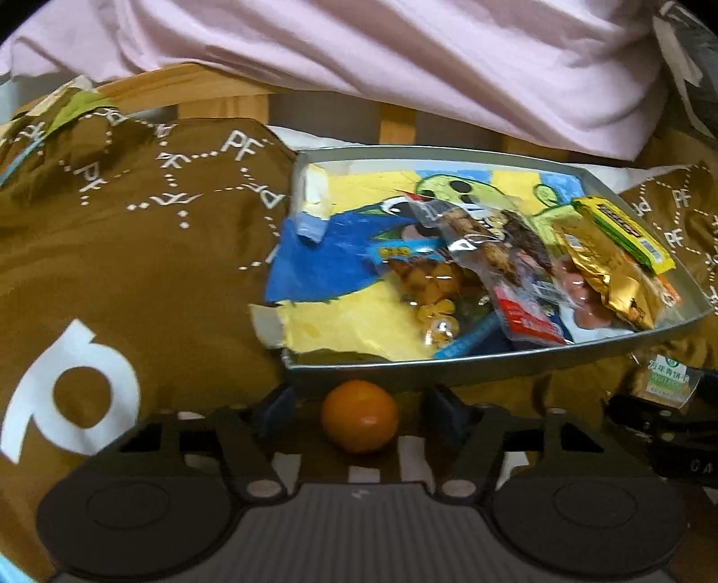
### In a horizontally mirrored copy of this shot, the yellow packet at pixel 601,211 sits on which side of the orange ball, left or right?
left

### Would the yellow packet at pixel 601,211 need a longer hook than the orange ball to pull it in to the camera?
yes

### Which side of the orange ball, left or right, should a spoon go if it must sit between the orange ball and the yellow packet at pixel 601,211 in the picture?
right

